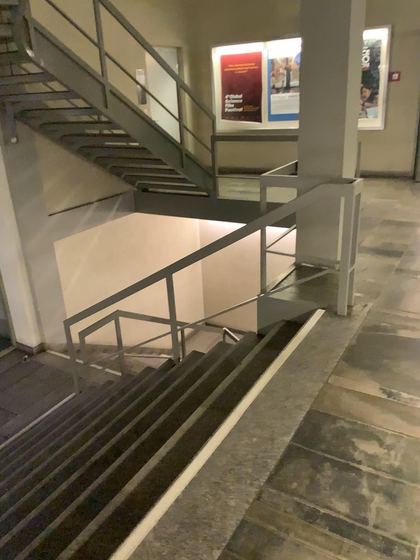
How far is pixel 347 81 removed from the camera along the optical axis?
3.53m

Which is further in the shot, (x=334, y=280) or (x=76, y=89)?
(x=76, y=89)

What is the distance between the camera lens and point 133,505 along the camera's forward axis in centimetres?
196

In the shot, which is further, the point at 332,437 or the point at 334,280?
the point at 334,280

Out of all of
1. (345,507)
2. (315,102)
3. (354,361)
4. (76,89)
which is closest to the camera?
(345,507)

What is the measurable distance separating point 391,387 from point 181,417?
116 cm

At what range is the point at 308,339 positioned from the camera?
116 inches

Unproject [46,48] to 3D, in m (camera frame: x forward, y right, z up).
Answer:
(4.07, -1.43, 1.98)

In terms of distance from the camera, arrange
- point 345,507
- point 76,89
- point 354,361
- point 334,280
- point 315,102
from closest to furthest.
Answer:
1. point 345,507
2. point 354,361
3. point 334,280
4. point 315,102
5. point 76,89

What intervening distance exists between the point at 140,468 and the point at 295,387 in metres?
0.89

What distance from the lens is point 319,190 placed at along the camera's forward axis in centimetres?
308

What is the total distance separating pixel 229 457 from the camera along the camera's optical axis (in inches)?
79.1

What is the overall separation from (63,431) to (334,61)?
3.57 m

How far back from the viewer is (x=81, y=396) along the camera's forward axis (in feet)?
16.1

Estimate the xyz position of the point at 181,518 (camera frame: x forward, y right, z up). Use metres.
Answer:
(1.73, -0.10, -0.91)

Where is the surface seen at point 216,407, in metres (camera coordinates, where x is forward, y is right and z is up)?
(2.60, 0.04, -0.74)

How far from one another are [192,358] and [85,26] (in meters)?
3.30

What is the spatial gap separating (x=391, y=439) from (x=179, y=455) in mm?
972

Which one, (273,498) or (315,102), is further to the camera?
(315,102)

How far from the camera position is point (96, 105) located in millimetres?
4789

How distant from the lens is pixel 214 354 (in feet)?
11.8

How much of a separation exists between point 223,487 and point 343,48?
310 centimetres

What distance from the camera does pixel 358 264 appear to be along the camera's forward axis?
420 cm
